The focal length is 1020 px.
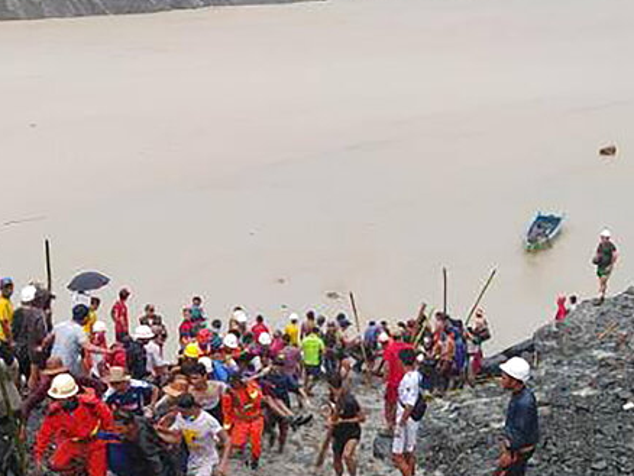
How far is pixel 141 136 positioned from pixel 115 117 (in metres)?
2.40

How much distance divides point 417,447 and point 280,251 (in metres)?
9.76

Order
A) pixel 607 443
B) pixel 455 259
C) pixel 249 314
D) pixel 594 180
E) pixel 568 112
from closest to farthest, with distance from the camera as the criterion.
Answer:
pixel 607 443, pixel 249 314, pixel 455 259, pixel 594 180, pixel 568 112

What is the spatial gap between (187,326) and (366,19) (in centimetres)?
4861

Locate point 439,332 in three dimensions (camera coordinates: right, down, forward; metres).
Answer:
(1.51, 1.19, 12.94)

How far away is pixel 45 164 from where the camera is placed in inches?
933

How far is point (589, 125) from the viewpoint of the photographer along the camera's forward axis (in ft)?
103

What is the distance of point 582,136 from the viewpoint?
2981cm

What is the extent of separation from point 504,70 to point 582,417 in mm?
32823

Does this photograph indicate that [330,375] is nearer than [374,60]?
Yes

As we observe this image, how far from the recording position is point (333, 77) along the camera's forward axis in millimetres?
37919

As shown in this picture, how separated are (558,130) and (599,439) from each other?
72.5 ft

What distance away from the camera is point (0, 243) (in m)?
18.1

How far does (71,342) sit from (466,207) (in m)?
15.5

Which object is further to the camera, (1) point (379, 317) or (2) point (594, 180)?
(2) point (594, 180)

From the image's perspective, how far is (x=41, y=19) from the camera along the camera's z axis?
50.2 meters

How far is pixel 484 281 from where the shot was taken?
62.0 ft

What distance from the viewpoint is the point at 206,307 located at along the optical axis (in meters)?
16.6

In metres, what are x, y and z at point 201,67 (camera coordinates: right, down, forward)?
(-4.38, -6.36, 39.18)

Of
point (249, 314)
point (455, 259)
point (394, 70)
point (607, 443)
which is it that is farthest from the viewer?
point (394, 70)

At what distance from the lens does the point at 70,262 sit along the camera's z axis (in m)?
17.7

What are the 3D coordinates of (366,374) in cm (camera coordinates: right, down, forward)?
(66, 182, 1368)
